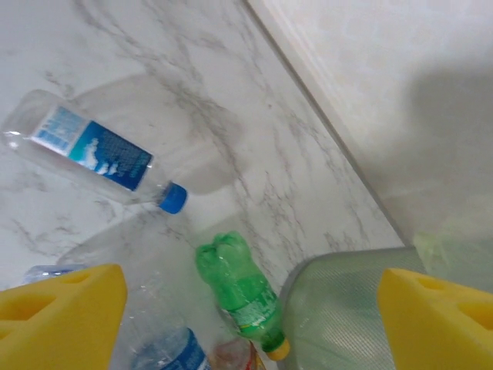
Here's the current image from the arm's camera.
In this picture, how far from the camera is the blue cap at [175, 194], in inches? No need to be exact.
approximately 12 in
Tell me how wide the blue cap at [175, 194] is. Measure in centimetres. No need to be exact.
approximately 2 cm
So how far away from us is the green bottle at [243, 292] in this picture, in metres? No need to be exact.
approximately 0.32 m
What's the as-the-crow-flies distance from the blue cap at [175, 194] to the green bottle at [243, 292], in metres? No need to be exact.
approximately 0.13 m
